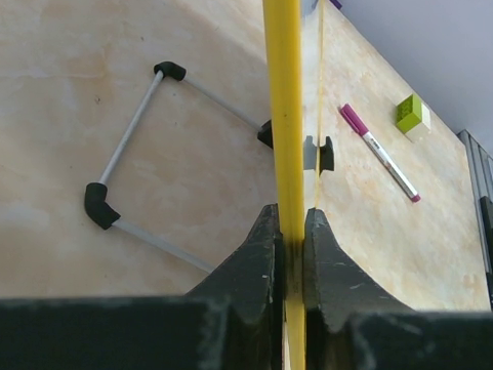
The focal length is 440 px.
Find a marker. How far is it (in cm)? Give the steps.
Position in the image: (347, 112)
Opposite edges: (343, 107), (417, 201)
Size in the image = sqrt((417 - 343)^2 + (201 - 107)^2) = 120 px
True size: about 14.2 cm
Distance = focal length * true size / size in the image = 440 * 14.2 / 120 = 52.1 cm
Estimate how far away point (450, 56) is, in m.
0.820
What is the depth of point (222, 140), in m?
0.341
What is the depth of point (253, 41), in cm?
47.4
